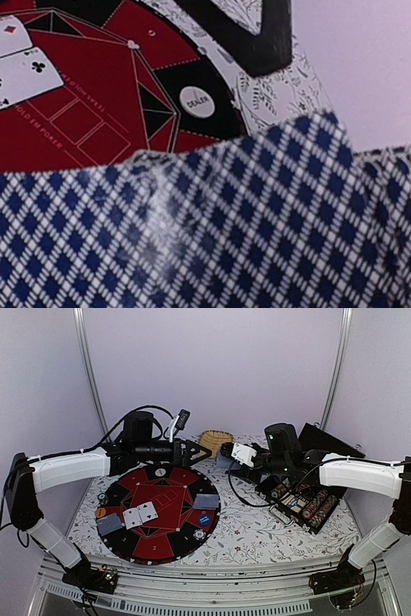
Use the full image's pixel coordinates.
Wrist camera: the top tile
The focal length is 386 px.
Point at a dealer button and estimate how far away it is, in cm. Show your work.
Pixel: (198, 103)
Edge pixels: (183, 88), (211, 116)
Size in pixels = sqrt((211 - 183)^2 + (116 - 88)^2) = 40 px
Real size: about 4.9 cm
Distance from the camera = focal length * real size / size in pixels = 386 * 4.9 / 40 = 47.3 cm
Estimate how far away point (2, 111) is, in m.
0.323
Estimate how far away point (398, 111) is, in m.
0.543
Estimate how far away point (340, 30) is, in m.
0.629
